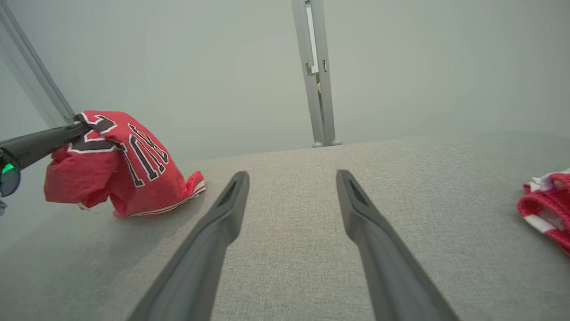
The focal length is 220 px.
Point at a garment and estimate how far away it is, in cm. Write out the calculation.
Position in the image: (116, 165)
Edges: (56, 150), (204, 183)
Span in the image = sqrt((204 - 56)^2 + (183 - 150)^2) = 152 px
Physical span ≈ 19.6 cm
Distance = focal length * physical span / span in the image = 220 * 19.6 / 152 = 28.4 cm
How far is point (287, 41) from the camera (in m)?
0.629
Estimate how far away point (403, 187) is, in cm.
30.2
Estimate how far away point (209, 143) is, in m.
0.859
